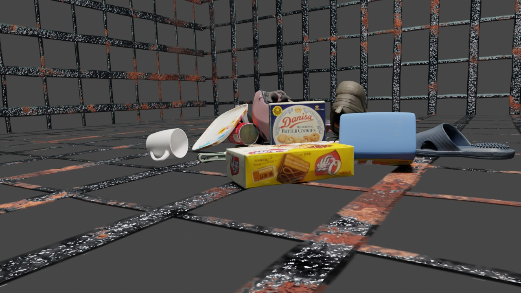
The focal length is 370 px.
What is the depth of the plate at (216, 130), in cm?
117.2
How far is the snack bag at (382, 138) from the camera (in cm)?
85.4
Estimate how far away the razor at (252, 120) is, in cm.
123.6
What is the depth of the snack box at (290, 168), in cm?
73.2
